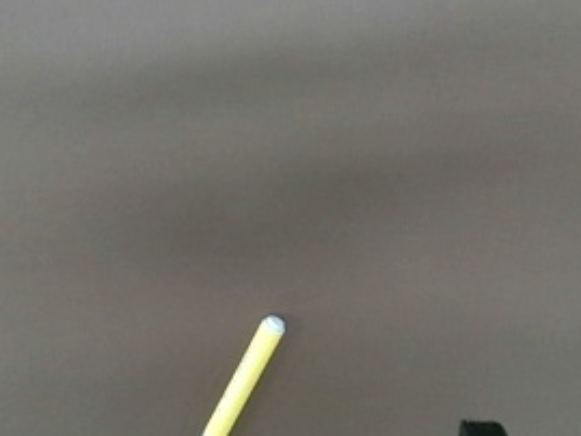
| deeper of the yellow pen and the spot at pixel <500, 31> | the yellow pen |
